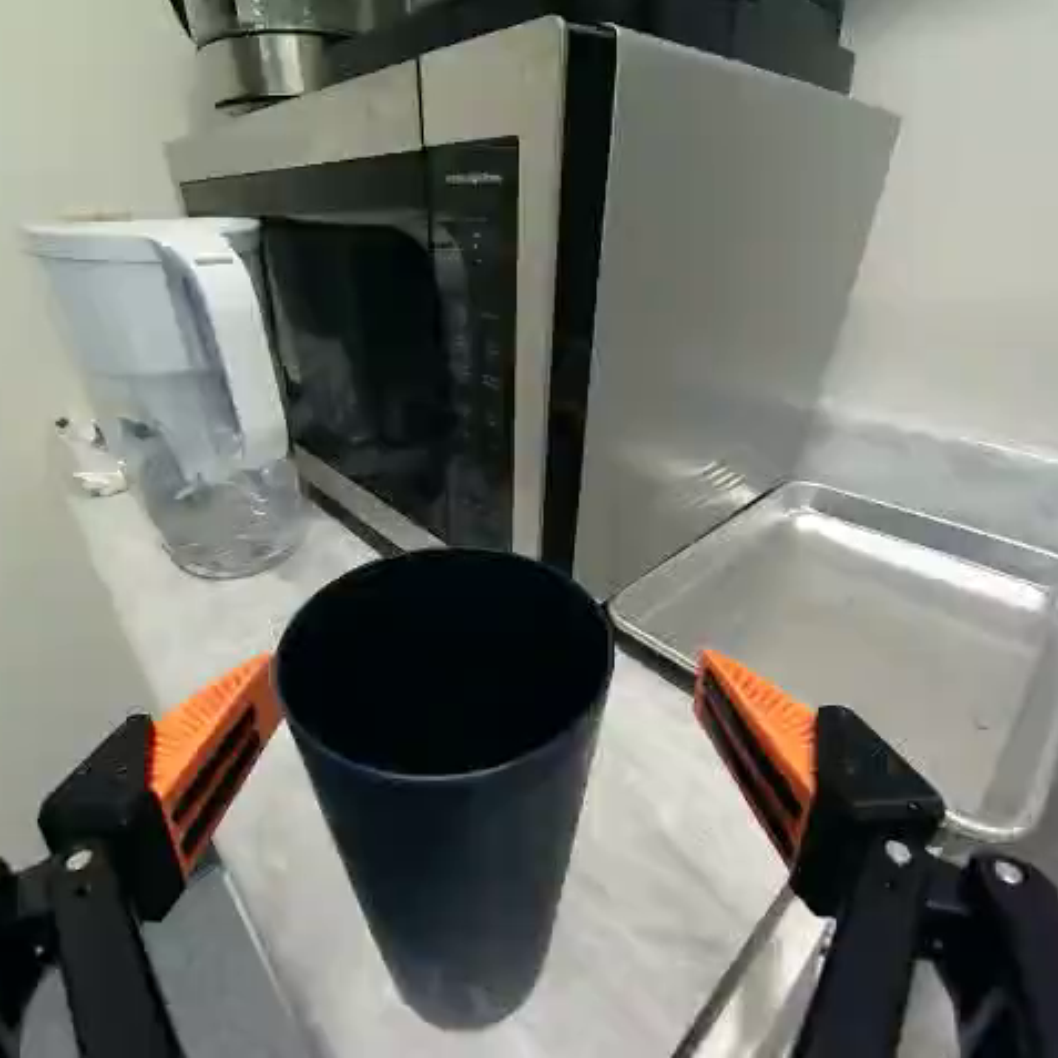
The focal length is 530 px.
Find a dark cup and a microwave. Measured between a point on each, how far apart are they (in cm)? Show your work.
Dark cup: pixel (442, 679), depth ≈ 19.9 cm
Microwave: pixel (564, 247), depth ≈ 21.9 cm
Gap in the image plane ≈ 18.1 cm
Depth gap = 21.9 − 19.9 = 2.0 cm
Total distance = √(gap in the image plane² + depth gap²) = √(18.1² + 2.0²) = 18.2 cm
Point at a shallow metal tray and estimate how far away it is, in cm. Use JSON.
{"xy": [948, 631], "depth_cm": 38.0}
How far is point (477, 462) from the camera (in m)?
0.312
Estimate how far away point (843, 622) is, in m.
0.394
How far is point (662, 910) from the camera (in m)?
0.232
